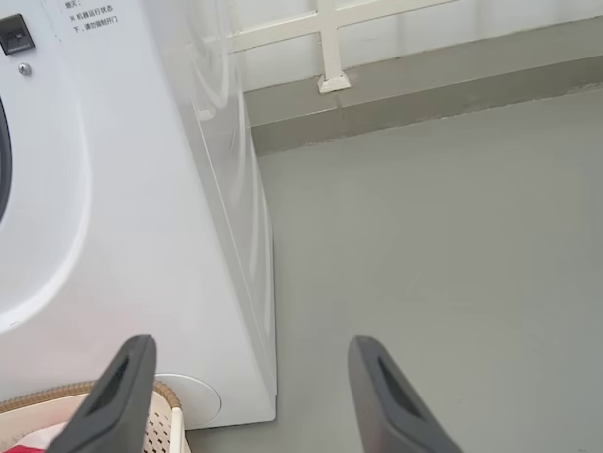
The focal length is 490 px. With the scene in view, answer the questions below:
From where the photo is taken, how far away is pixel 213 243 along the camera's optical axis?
0.407 m

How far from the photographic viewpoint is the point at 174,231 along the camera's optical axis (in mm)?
398

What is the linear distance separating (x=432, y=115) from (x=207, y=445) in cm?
92.7

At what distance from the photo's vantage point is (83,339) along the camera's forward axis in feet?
1.500

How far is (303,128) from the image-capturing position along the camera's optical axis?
1.212m

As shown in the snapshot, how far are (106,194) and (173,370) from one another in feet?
0.702

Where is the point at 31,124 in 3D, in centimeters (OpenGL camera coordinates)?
(-20.5, 7.9, -36.2)

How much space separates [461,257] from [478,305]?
11.2cm

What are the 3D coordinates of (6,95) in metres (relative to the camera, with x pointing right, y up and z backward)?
(-0.215, 0.097, -0.349)

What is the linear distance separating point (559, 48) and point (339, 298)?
0.876 metres

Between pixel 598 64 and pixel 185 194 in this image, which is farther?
pixel 598 64

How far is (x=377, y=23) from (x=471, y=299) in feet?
3.004

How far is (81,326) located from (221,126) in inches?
9.77

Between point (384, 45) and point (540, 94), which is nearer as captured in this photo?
point (540, 94)

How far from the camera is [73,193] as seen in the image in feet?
1.266

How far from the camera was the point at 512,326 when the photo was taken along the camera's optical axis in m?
0.665

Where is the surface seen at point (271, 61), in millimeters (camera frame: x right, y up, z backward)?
(-84, 426, -1366)

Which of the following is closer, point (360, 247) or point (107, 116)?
point (107, 116)

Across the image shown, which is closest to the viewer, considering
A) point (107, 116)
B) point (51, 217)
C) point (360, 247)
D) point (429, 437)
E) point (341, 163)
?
point (429, 437)

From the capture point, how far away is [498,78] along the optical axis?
1.188 meters

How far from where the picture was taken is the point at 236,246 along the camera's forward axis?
0.478m

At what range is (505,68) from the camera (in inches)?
47.47

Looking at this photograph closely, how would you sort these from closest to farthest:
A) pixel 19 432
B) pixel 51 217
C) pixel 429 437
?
pixel 429 437 < pixel 51 217 < pixel 19 432
